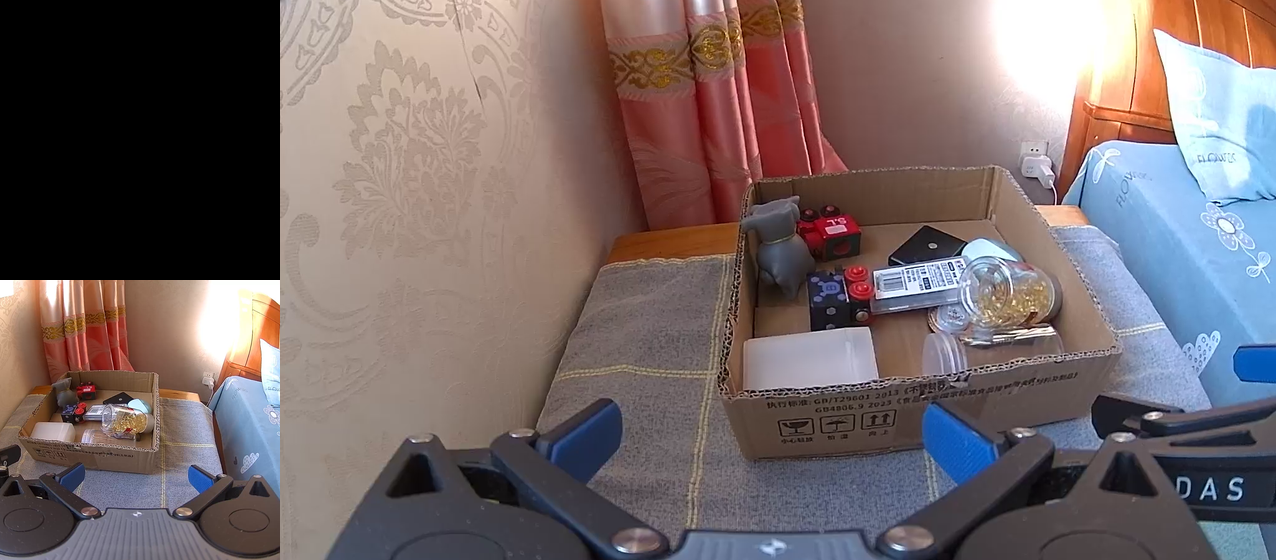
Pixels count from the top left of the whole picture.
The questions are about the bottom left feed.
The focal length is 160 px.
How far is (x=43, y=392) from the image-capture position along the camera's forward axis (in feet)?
1.484

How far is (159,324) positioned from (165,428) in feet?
2.686

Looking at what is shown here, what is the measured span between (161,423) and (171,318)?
2.696 feet

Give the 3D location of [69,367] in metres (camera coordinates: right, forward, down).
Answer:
(-0.263, 0.539, -0.200)

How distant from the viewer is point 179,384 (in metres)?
1.181

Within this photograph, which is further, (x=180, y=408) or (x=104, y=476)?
(x=180, y=408)

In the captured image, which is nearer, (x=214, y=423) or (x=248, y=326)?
(x=248, y=326)

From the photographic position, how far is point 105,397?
0.415m

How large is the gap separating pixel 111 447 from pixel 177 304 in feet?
3.222

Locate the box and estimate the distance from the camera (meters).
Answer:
[108,455], 0.237 meters

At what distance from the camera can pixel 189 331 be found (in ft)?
2.961

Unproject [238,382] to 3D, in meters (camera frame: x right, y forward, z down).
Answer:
(0.577, 0.798, -0.226)

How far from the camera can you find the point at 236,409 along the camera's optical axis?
745mm

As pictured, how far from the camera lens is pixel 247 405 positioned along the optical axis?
659 millimetres

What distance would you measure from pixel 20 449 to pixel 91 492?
0.154 meters

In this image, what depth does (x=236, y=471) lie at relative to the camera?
0.635 meters

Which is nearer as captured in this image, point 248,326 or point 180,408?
point 180,408

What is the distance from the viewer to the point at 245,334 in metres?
0.698

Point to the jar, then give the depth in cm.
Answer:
(125, 420), 28.3 cm
